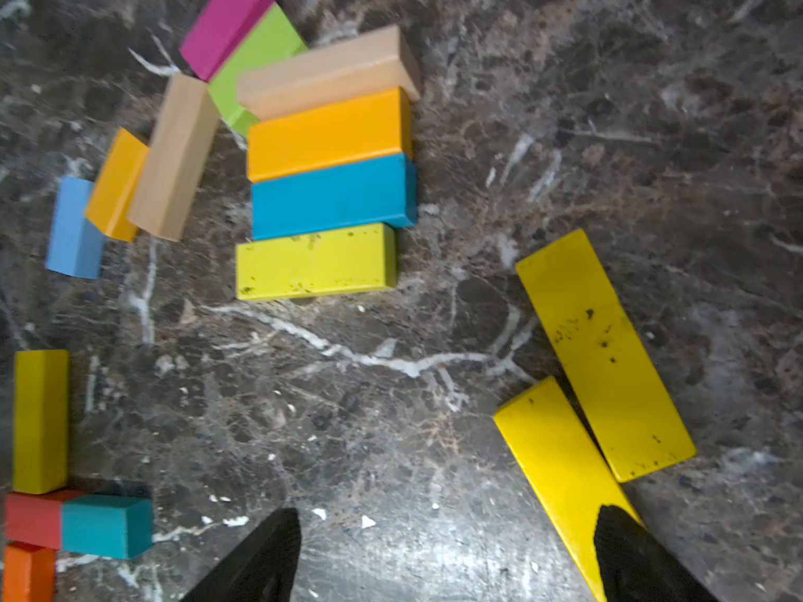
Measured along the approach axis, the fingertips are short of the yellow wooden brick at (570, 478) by 3.8 centimetres.
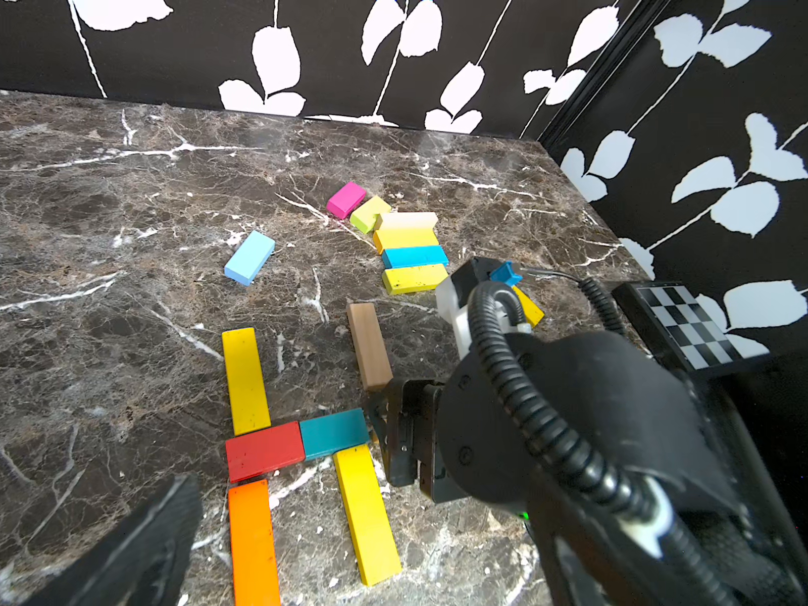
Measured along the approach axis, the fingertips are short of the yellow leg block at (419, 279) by 33.1 centimetres.
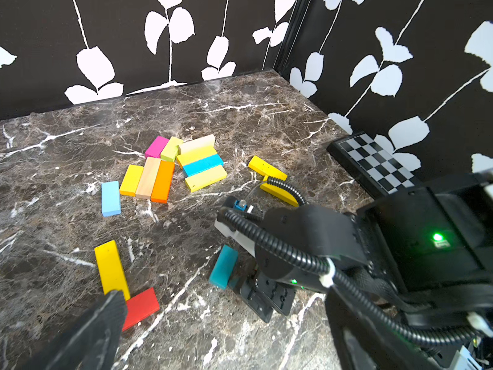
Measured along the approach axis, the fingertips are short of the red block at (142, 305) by 12.2 centimetres.
